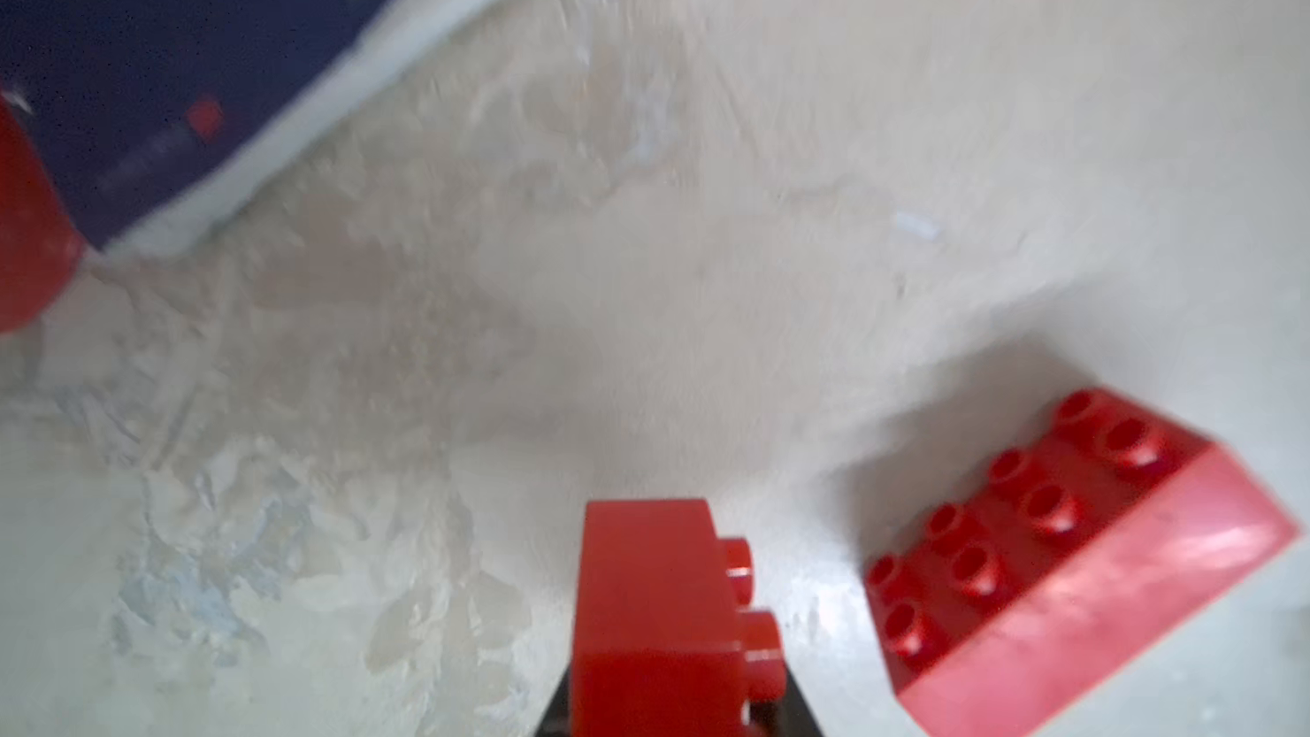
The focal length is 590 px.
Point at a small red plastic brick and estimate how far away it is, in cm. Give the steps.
Pixel: (1122, 520)
Endpoints: (891, 680), (1216, 443)
Span in pixels = sqrt((1216 - 891)**2 + (680 - 443)**2) = 402 px
True span ~ 6.3 cm
Distance = focal length * true span / span in pixels = 590 * 6.3 / 402 = 9.2 cm
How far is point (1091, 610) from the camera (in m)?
0.097
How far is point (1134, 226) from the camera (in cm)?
11.4
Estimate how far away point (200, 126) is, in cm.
12.0
